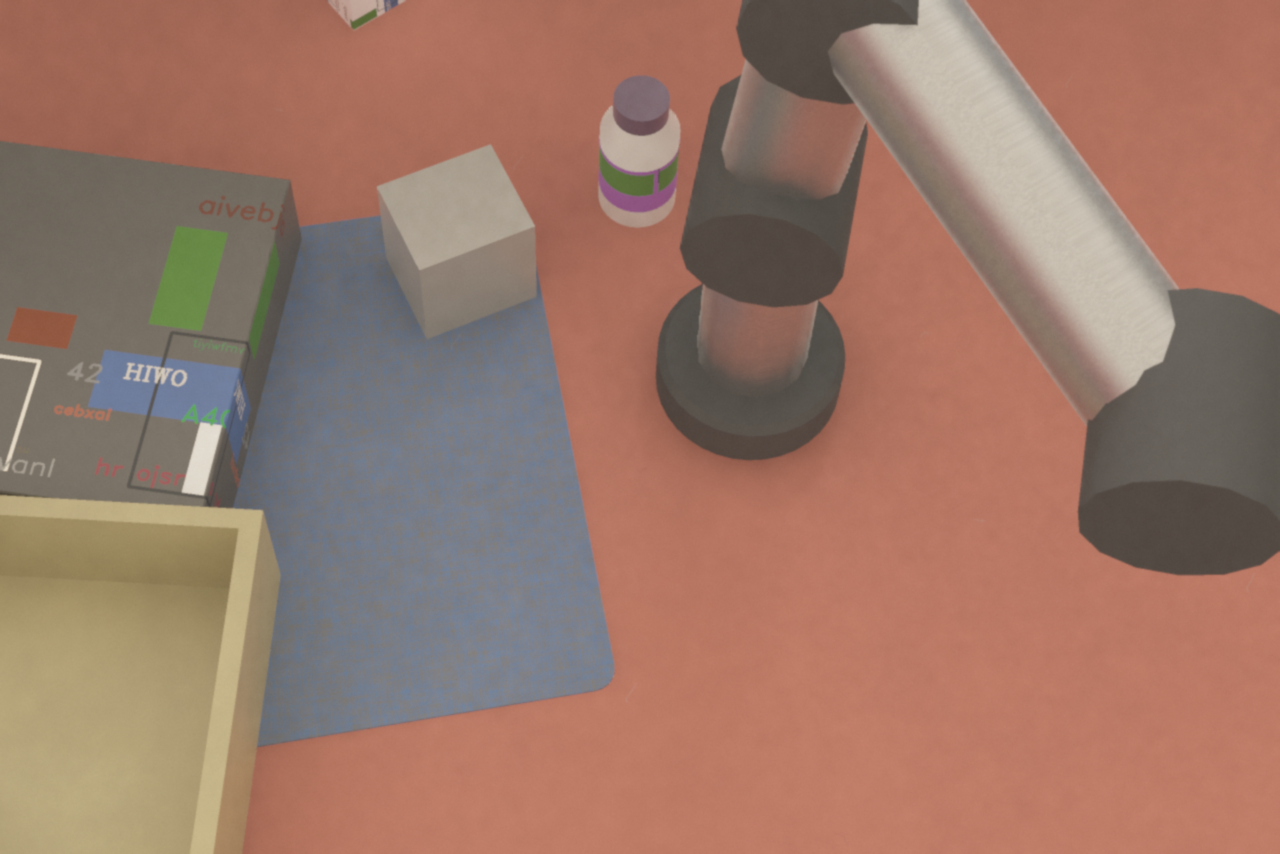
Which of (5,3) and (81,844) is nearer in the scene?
(81,844)

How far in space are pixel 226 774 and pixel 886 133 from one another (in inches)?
16.46

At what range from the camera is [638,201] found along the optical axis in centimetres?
121.5

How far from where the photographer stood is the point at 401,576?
1131 mm

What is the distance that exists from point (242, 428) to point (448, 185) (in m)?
0.17

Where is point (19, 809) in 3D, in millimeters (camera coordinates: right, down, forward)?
(-298, 184, 1064)

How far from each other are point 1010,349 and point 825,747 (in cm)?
25.5

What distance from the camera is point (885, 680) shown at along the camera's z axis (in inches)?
43.84

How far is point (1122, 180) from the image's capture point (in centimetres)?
126.3

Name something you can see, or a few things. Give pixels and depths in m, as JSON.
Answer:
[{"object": "block", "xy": [458, 240], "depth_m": 1.146}]

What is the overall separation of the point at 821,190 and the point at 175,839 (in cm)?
43.5

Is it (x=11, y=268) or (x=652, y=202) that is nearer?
(x=11, y=268)

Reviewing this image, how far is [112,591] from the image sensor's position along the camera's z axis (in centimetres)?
111.9

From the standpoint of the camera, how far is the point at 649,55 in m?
1.29

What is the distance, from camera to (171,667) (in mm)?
1101

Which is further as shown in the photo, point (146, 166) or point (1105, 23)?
point (1105, 23)

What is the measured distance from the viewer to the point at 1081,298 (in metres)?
0.82

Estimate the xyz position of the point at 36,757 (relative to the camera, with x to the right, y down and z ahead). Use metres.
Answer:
(-0.293, 0.161, 1.077)
